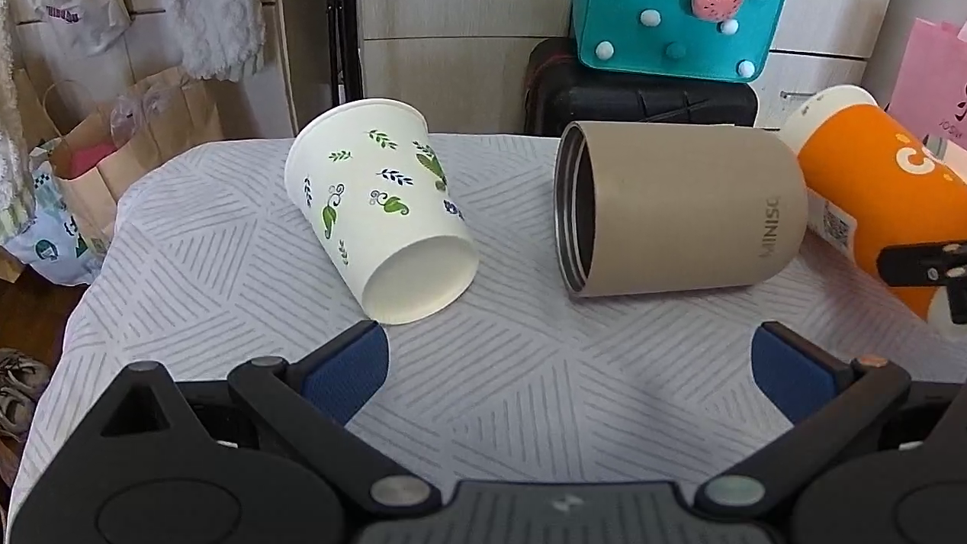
**Question:** Before the grasp: does the beige Miniso tumbler fit within a 1.7 inches grip aperture? (Y/N)
**Answer:** N

**Question:** Camera distance of the grey-white patterned cloth, in inches?
**Answer:** 8.4

**Question:** How long is the beige Miniso tumbler, measured along its longest visible side, in inches?
**Answer:** 4.6

